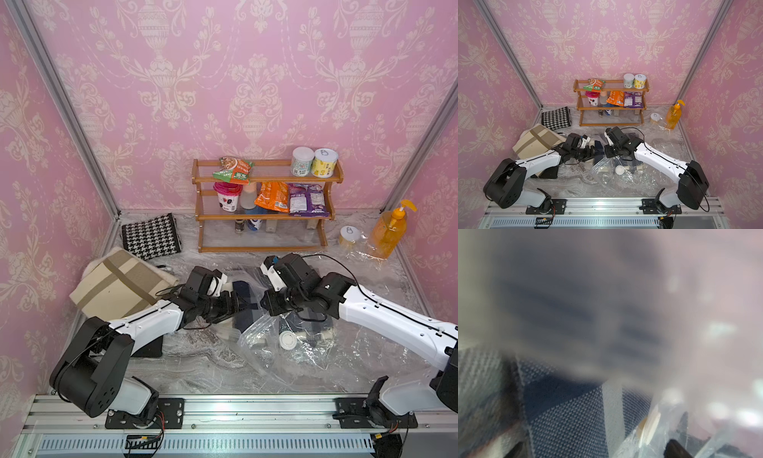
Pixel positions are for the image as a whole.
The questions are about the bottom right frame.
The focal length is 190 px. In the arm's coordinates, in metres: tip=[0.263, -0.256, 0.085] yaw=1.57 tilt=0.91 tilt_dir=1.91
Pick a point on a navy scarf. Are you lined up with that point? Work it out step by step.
Navy scarf: at (570, 438)
Going straight down, the gripper lands at: (561, 425)
Gap right in the picture ≈ 0.005 m
Gap up in the picture ≈ -0.010 m
Picture right, in the arm's axes = (cos(yaw), sin(yaw)) = (cos(1.57), sin(1.57)) = (0.001, 1.000)
Picture up, in the arm's axes = (-sin(yaw), cos(yaw)) = (-1.000, 0.001)
Move = gap right × picture right + gap up × picture up = 0.005 × (0.001, 1.000) + (-0.010) × (-1.000, 0.001) = (0.010, 0.005) m
Target = tip + move = (0.263, -0.256) + (0.010, 0.005) = (0.273, -0.251) m
Length of the move = √(0.010² + 0.005²) = 0.011 m
Lined up (within 0.02 m)? 0.011 < 0.02, so yes
